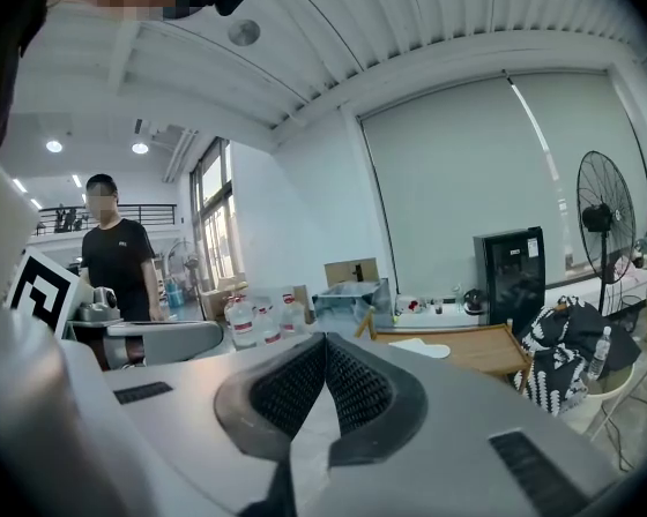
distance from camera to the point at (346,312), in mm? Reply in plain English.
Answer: Relative to the camera, the point at (346,312) sits at a depth of 1262 mm.
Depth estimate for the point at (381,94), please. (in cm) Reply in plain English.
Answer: In this image, the depth of the point at (381,94) is roughly 134.7 cm.
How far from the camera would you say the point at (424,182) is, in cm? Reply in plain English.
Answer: The camera is separated from the point at (424,182) by 145.5 cm.
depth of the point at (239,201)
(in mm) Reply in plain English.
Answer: The point at (239,201) lies at roughly 2861 mm from the camera.
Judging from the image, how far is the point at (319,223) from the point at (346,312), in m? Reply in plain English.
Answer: The straight-line distance between the point at (319,223) and the point at (346,312) is 1.089 m.
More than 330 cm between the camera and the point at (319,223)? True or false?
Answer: False.
